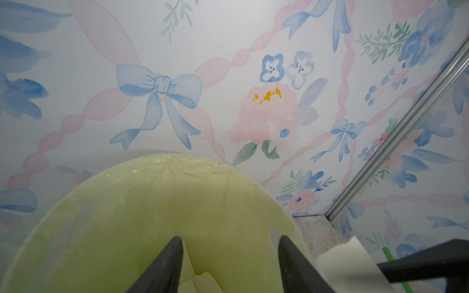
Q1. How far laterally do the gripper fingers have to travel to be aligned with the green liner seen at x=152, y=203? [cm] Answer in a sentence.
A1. I need to move sideways to line up with the green liner seen at x=152, y=203, and the move is 12.3 cm left.

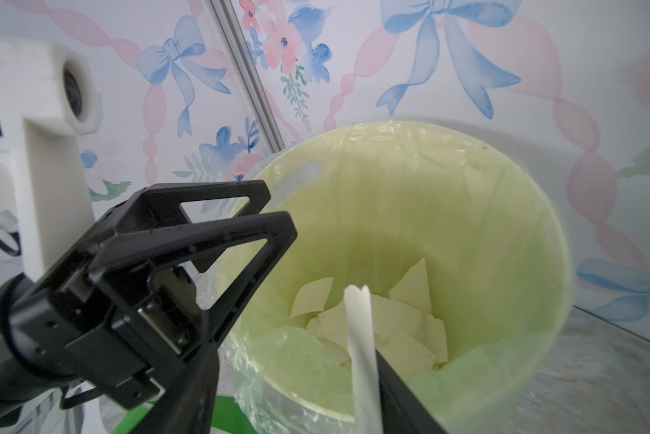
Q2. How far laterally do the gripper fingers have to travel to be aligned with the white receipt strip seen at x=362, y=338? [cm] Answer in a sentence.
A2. I need to move sideways to line up with the white receipt strip seen at x=362, y=338, and the move is 2.4 cm right.

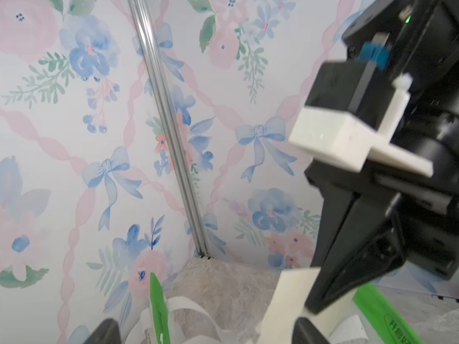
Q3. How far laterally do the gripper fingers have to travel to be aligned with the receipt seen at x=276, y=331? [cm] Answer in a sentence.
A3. I need to move sideways to line up with the receipt seen at x=276, y=331, and the move is 4.4 cm right.

